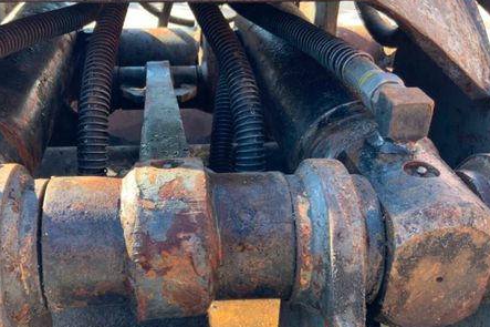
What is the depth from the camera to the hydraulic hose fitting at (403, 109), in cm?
56.1
